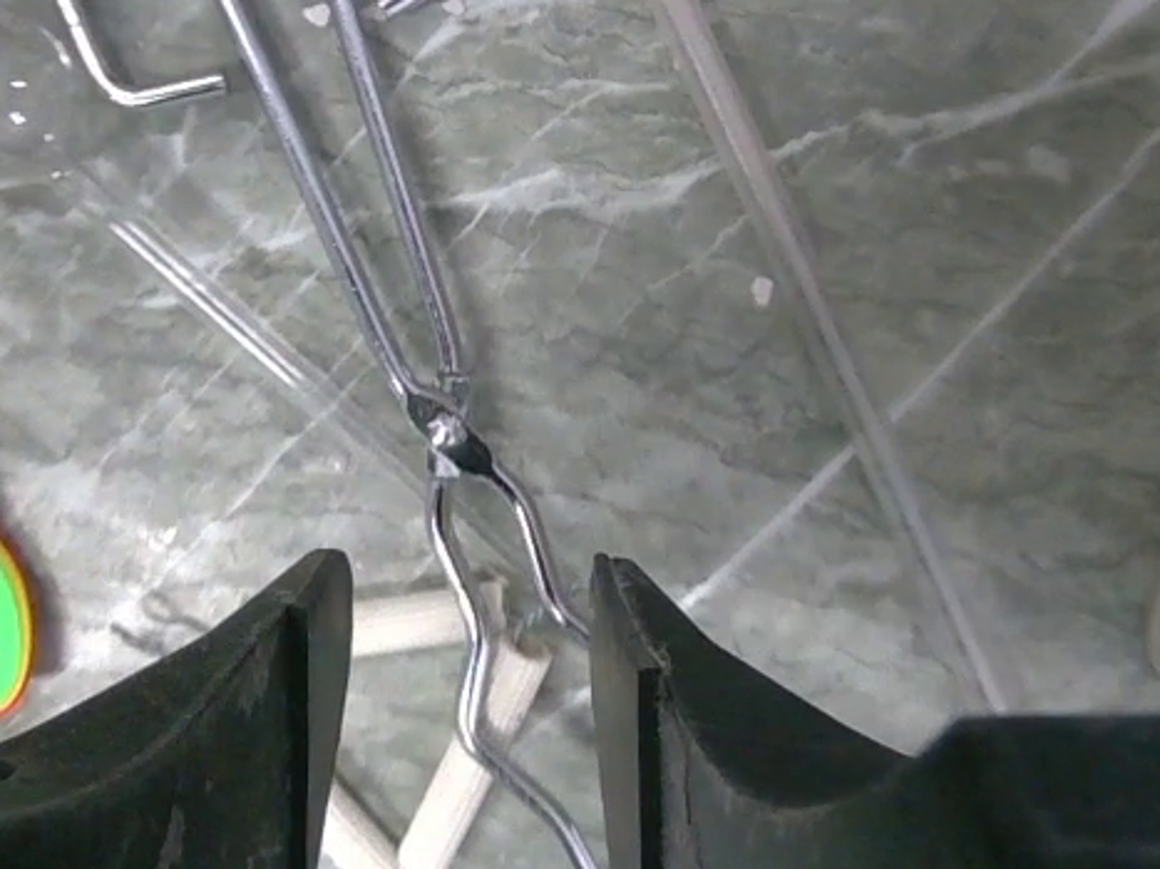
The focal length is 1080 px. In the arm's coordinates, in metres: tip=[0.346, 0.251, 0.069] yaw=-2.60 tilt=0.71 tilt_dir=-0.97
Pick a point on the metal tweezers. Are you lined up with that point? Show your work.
Metal tweezers: at (435, 398)
Going straight down, the gripper lands at: (496, 495)
Error right in the image ≈ -0.011 m
Error up in the image ≈ 0.018 m
Image right, in the arm's axes = (cos(yaw), sin(yaw)) = (cos(-2.60), sin(-2.60)) = (-0.857, -0.516)
Image up, in the arm's axes = (-sin(yaw), cos(yaw)) = (0.516, -0.857)
Move = error right × image right + error up × image up = -0.011 × (-0.857, -0.516) + 0.018 × (0.516, -0.857) = (0.019, -0.010) m
New position = tip + move = (0.346, 0.251) + (0.019, -0.010) = (0.365, 0.241) m
Distance to move = √(0.019² + (-0.010)²) = 0.021 m
Lined up (within 0.02 m)? 0.021 ≥ 0.02, so no
